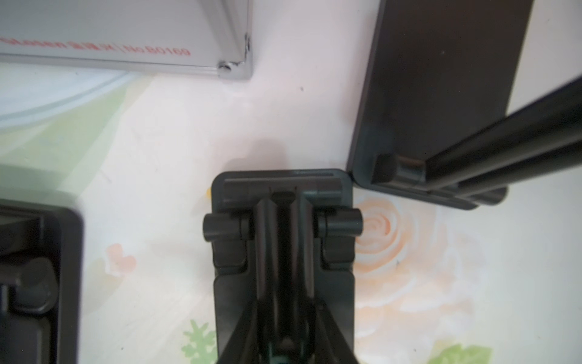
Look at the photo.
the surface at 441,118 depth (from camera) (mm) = 101
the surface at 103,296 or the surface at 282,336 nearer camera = surface at 282,336
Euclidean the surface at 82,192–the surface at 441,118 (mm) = 189
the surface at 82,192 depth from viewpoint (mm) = 108
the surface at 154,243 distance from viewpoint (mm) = 111
